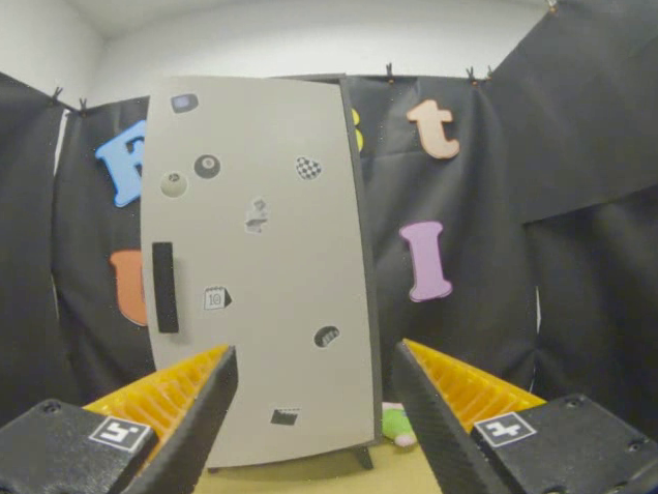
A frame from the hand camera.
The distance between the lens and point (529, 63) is 39.3 inches.
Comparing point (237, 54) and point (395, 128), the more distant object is point (237, 54).
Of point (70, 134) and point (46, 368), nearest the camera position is point (46, 368).
